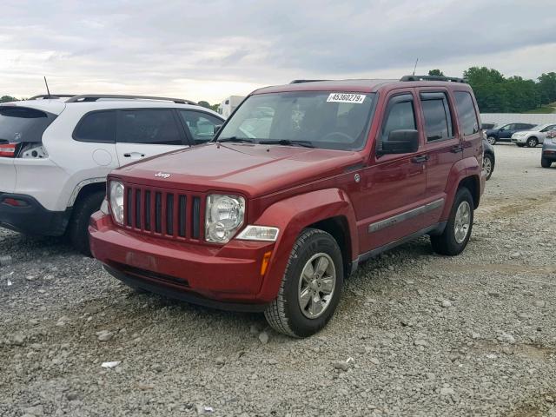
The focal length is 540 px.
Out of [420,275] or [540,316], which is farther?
[420,275]

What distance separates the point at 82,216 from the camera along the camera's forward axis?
5828mm

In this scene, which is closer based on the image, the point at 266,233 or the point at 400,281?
the point at 266,233

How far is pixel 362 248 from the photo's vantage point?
14.9 ft

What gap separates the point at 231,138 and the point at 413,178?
69.9 inches

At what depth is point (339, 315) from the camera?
4.42m

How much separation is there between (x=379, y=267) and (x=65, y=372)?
334 cm

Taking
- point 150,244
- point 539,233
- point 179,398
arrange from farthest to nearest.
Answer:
1. point 539,233
2. point 150,244
3. point 179,398

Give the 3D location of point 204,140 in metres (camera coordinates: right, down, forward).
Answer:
(-0.97, -0.90, 7.19)

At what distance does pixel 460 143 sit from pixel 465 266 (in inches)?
53.0

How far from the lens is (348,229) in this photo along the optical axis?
425cm

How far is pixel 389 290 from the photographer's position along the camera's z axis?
5.05 meters

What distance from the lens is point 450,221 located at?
19.8 ft

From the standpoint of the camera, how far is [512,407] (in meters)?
3.13

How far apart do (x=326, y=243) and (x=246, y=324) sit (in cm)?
92

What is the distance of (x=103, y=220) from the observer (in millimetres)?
4312

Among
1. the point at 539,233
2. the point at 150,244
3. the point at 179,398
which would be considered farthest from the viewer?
the point at 539,233

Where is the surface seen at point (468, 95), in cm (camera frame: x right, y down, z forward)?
(231, -136, 657)

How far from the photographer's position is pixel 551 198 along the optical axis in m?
10.7

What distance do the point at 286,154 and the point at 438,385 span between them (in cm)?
206

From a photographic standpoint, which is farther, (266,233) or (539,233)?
(539,233)

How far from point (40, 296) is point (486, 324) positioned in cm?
381

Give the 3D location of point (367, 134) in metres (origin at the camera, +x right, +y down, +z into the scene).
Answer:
(0.75, -0.62, 4.57)
